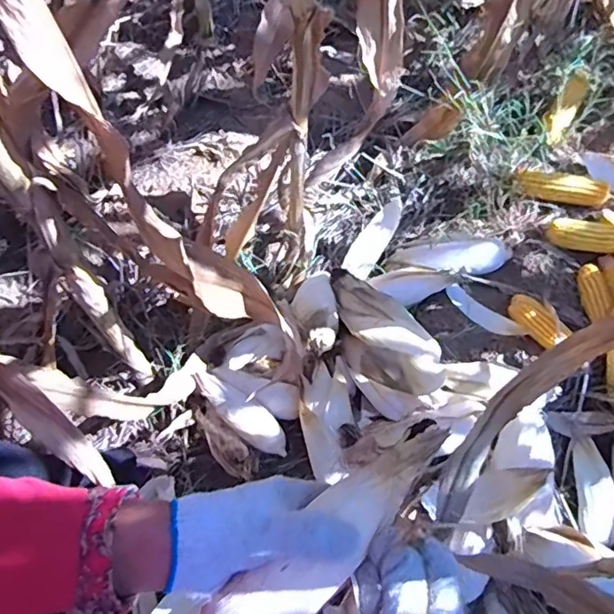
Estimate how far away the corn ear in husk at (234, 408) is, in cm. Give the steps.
Edges: (199, 372), (285, 455)
Physical span ≈ 18.4 cm
Apparent span = √((285 − 199)² + (455 − 372)²) = 120 px
Focal length ≈ 550 px
Distance from the camera = focal length × physical span ÷ apparent span = 550 × 18.4 ÷ 120 = 84.3 cm
